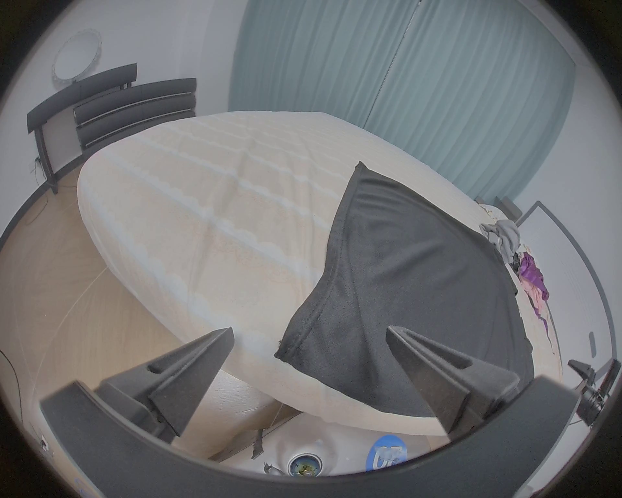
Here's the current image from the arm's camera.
Query: camera to the spot at column 233, row 181 distance pls
Report lengths in inches.
Result: That's 8.1 inches.
Query: What's the range from the camera to the spot at column 199, row 127, in inches?
Result: It's about 12.2 inches away.
Query: Of the spot at column 409, row 117 and the spot at column 218, row 106, is the latter farther from the camera? (Y/N)
Result: Y
Query: How far back from the lens is the spot at column 207, row 385, in inches?
Result: It's about 2.4 inches away.
Query: The spot at column 324, row 267 closer than the spot at column 441, row 146? (Y/N)
Result: Y
